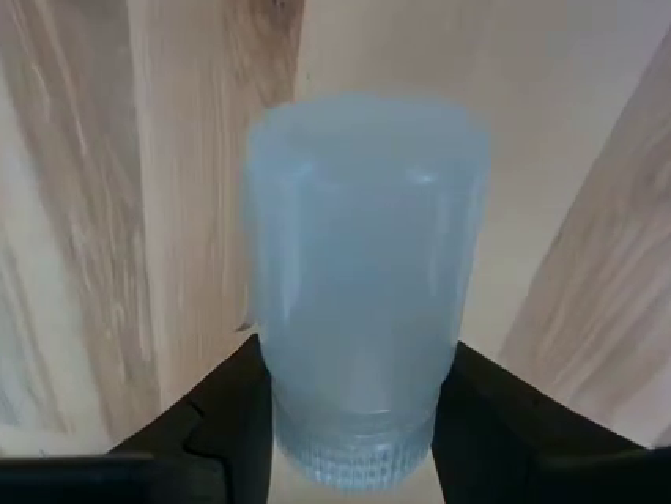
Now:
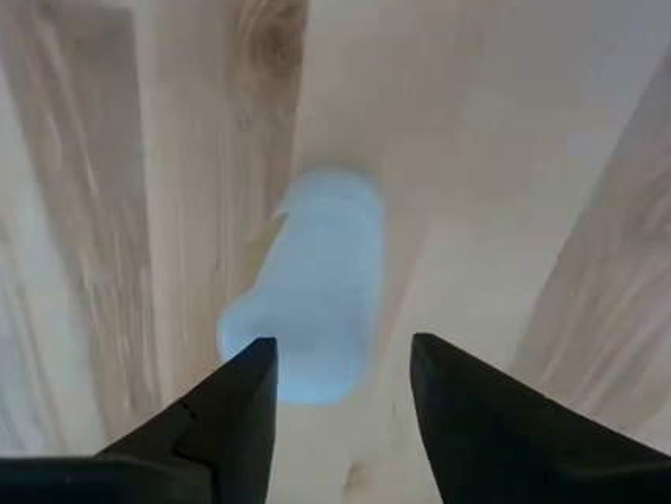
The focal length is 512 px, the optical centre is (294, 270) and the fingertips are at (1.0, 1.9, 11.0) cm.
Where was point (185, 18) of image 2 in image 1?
out of view
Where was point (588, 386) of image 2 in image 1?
[587, 351]
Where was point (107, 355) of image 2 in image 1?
[101, 322]
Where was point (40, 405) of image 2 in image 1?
[33, 375]
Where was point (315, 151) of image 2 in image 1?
[316, 108]
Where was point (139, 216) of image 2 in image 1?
[132, 179]
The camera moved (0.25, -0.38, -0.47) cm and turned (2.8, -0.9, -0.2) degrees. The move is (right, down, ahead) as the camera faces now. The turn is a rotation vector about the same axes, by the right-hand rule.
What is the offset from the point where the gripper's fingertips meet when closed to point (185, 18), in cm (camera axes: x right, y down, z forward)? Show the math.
Match in image 1: out of view, so can't triangulate
Estimated depth ≈ 12.9 cm
Right of the camera = (x - centre x) × depth / focal length = (185 - 294) × 12.9 / 512 = -2.7 cm
Down from the camera = (y - centre y) × depth / focal length = (18 - 270) × 12.9 / 512 = -6.3 cm
Offset = (right, down, depth) - fingertips = (-2.7, -6.3, 12.9) - (1.0, 1.9, 11.0) = (-3.7, -8.2, 1.9) cm
Between the fingers? no
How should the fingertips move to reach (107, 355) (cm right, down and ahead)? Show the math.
Match in image 1: (101, 322)
Lens distortion: small
Without the rotation = (101, 322) rotated by (-2.8, 0.9, 0.2) degrees = (109, 346)
Disparity in y = 346 - 355 = -9 px, too small to triangulate
Estimated depth ≈ 20.9 cm
Right of the camera = (x - centre x) × depth / focal length = (107 - 294) × 20.9 / 512 = -7.6 cm
Down from the camera = (y - centre y) × depth / focal length = (355 - 270) × 20.9 / 512 = 3.5 cm
Offset = (right, down, depth) - fingertips = (-7.6, 3.5, 20.9) - (1.0, 1.9, 11.0) = (-8.6, 1.6, 9.9) cm
Between the fingers? no
